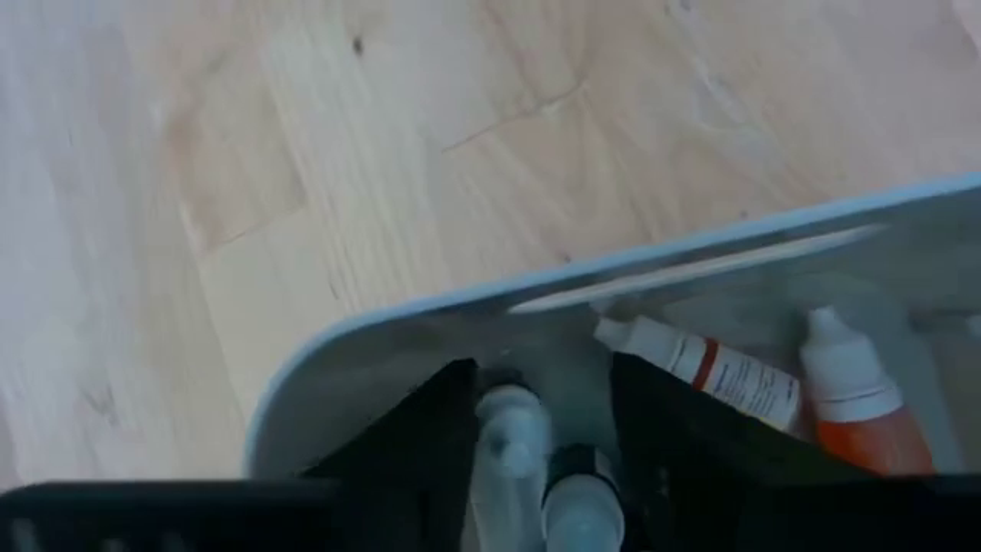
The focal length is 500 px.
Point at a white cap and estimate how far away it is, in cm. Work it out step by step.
Location: (856, 396)
Endpoints: (822, 308), (864, 418)
Size in pixels = sqrt((864 - 822)^2 + (418 - 308)^2) = 118 px
True size: about 2.6 cm
Depth = focal length * true size / size in pixels = 500 * 2.6 / 118 = 11.0 cm
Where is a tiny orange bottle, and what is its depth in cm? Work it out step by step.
Location: (869, 434)
Endpoints: (819, 418), (893, 381)
Size in pixels = sqrt((893 - 819)^2 + (418 - 381)^2) = 83 px
True size: about 1.7 cm
Depth = focal length * true size / size in pixels = 500 * 1.7 / 83 = 10.2 cm
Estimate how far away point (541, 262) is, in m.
0.143
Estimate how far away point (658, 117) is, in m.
0.139
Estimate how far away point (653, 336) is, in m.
0.120
